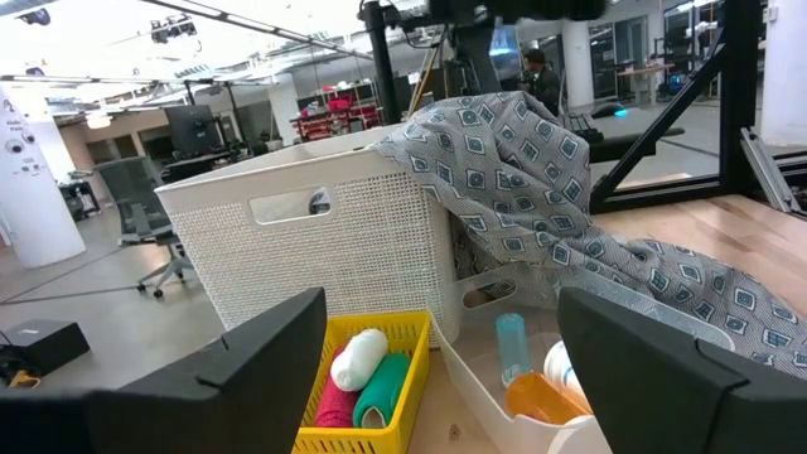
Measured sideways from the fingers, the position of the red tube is 7 centimetres left.
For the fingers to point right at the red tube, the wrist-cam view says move down.
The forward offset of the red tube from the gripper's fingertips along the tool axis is 16 centimetres.
